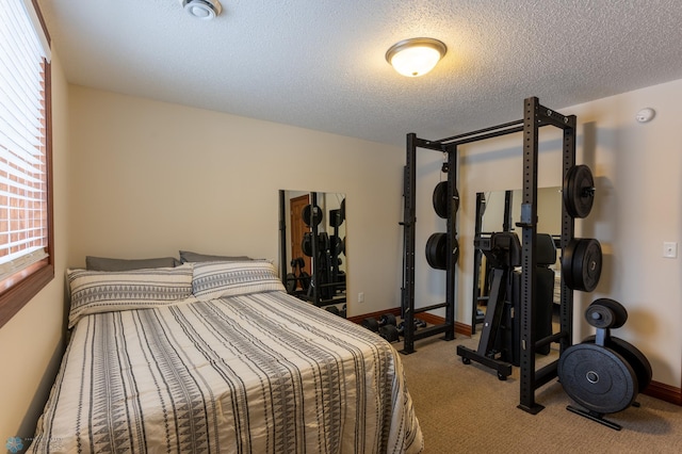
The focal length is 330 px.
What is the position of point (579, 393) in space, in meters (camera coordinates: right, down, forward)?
(1.57, 1.10, 2.16)

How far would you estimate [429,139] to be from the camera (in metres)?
3.97

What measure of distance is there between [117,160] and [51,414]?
2122mm

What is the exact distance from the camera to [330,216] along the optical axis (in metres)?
3.79

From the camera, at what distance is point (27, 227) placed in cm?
135

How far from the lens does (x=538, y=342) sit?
2.38 m

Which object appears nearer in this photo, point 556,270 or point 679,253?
point 679,253

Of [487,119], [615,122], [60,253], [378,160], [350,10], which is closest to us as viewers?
[350,10]

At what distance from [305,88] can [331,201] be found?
152 centimetres

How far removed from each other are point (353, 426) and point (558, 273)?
2498 millimetres

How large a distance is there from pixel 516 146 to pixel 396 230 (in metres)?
1.73

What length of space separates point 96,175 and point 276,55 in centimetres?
172

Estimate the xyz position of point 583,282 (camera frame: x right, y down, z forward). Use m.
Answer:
(1.72, 0.40, 2.32)

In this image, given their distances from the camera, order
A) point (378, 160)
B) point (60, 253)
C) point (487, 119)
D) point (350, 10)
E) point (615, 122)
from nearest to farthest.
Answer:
point (350, 10) < point (60, 253) < point (615, 122) < point (487, 119) < point (378, 160)

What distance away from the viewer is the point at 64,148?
2176 millimetres

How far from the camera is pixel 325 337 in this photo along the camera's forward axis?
1646mm

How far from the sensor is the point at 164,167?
2.79 metres

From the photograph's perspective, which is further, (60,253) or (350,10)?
(60,253)

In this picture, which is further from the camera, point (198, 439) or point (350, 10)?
point (350, 10)

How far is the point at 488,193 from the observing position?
3.48 metres

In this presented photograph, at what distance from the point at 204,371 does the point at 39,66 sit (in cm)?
164

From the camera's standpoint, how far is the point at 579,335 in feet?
9.26

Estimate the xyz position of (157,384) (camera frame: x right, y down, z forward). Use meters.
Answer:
(-0.67, 0.57, 1.19)
